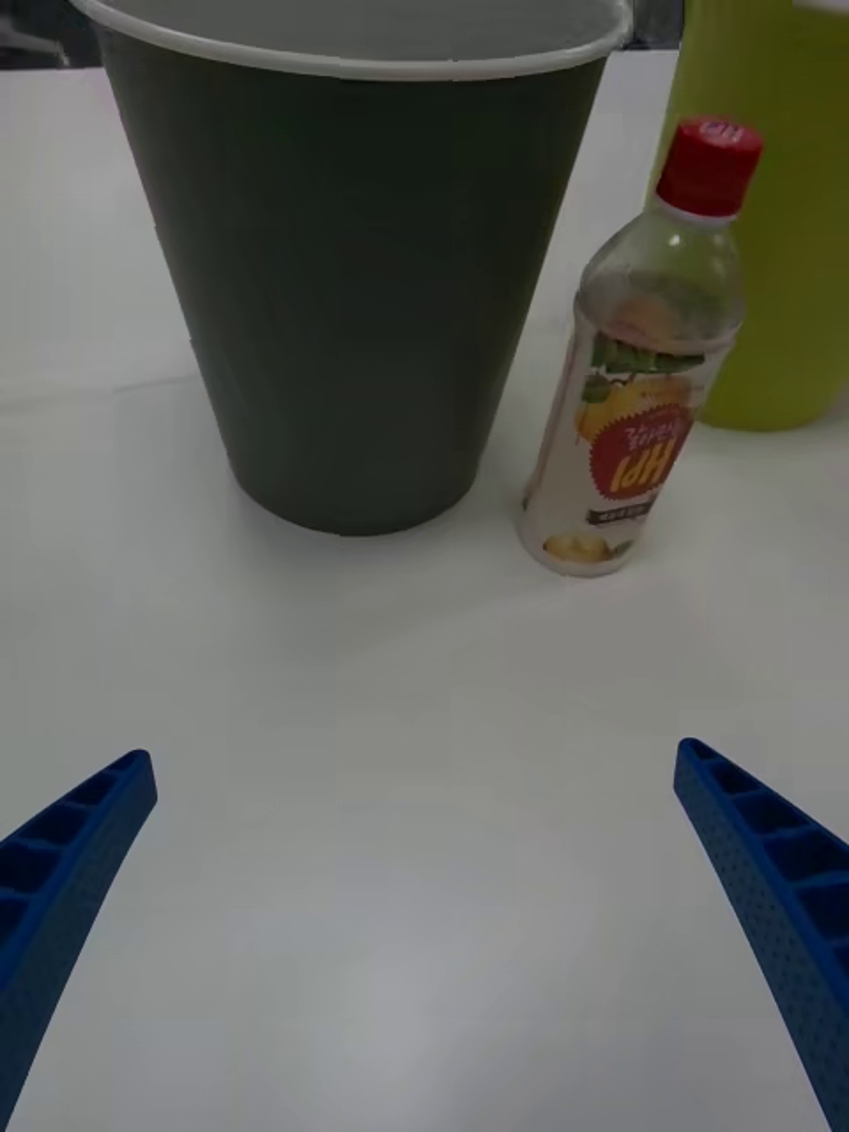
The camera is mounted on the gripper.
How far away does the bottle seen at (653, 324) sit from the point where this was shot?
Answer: Approx. 10.7 in.
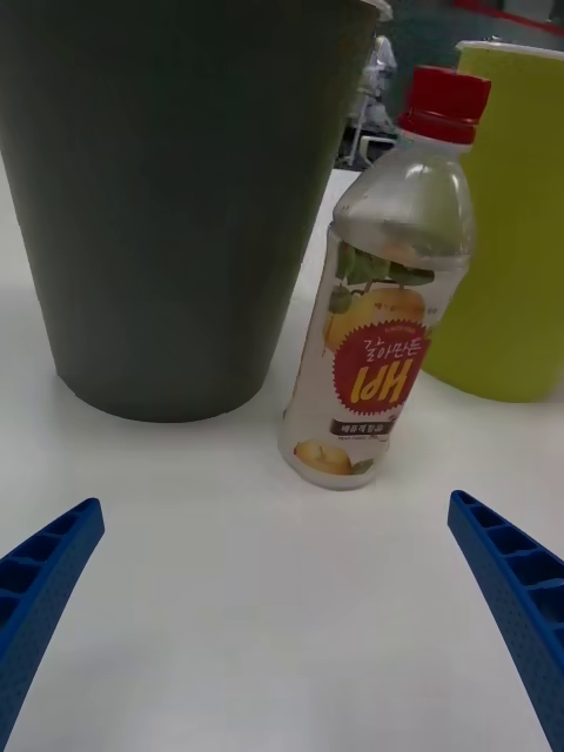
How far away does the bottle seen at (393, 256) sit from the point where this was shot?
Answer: Approx. 7.8 in.
